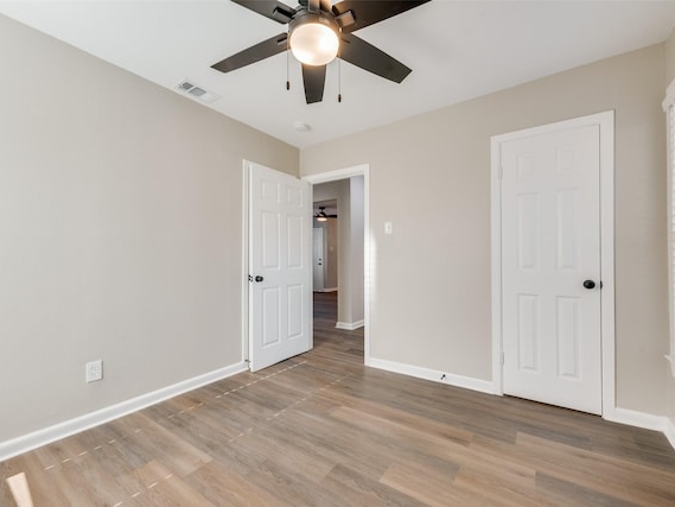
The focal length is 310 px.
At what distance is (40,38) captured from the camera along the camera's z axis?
6.30 feet

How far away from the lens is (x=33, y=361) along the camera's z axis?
1.89 m

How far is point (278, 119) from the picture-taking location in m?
3.00

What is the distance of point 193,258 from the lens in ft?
8.87

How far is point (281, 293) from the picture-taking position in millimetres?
3356

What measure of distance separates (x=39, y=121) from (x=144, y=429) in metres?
2.01

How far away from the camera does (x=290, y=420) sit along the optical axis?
2.14 m

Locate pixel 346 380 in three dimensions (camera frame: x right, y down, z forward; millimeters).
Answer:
(90, 1136, 2807)

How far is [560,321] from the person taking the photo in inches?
87.6

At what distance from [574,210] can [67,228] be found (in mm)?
3376

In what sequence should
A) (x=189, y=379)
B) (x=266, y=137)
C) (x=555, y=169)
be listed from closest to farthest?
(x=555, y=169)
(x=189, y=379)
(x=266, y=137)

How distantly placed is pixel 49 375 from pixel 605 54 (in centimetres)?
406

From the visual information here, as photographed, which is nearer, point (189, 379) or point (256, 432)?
point (256, 432)

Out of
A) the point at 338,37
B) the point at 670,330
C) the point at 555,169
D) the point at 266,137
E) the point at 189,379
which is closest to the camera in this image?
the point at 338,37

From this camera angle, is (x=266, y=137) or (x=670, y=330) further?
(x=266, y=137)

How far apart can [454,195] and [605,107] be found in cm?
111

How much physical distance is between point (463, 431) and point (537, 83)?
252 cm

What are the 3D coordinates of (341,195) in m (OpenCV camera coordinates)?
(0.07, -0.94, 5.07)

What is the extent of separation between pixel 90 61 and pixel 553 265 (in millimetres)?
3485

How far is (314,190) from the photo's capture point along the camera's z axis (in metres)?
5.78

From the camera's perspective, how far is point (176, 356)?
2581 mm

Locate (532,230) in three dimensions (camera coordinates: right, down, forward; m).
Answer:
(1.47, -0.17, 2.33)

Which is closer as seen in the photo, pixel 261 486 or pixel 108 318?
pixel 261 486
